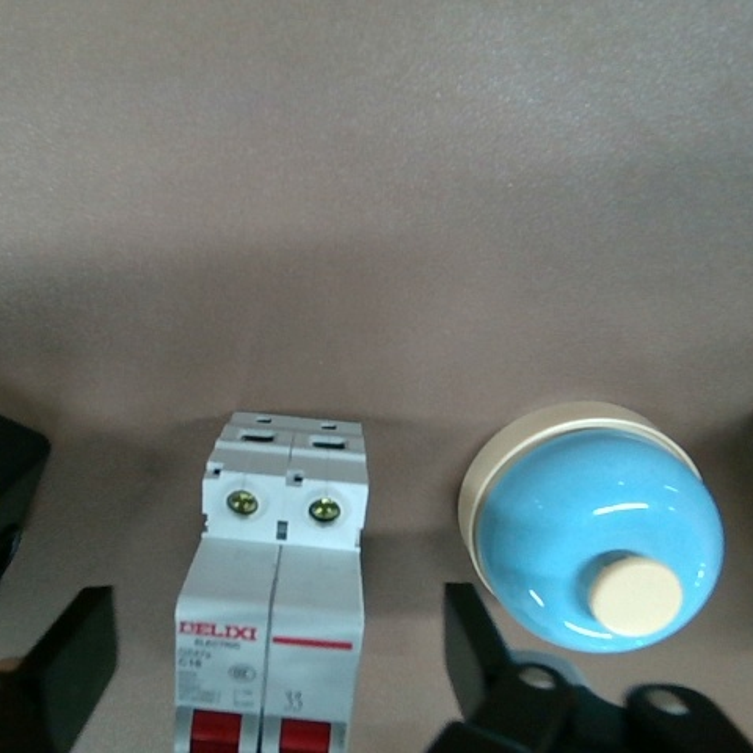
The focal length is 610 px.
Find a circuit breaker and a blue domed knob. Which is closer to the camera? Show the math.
Circuit breaker: at (276, 603), depth ≈ 11.5 cm
Blue domed knob: at (592, 527), depth ≈ 13.5 cm
Depths: 11.5 < 13.5
Closer to the camera: circuit breaker
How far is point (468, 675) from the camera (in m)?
0.126
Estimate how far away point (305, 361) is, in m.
0.165
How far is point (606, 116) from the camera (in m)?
0.144
